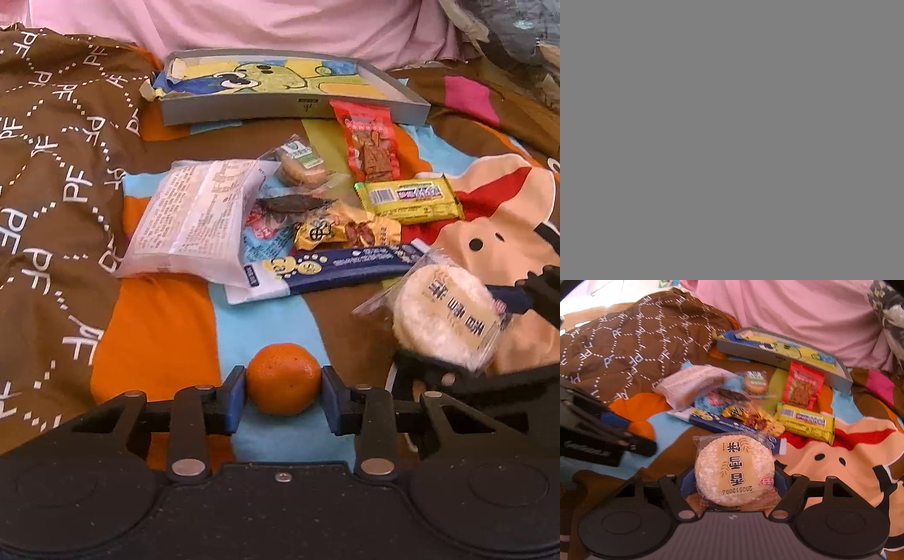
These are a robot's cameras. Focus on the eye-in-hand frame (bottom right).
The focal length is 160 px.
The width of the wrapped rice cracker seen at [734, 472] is six centimetres.
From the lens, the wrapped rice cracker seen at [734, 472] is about twelve centimetres away.
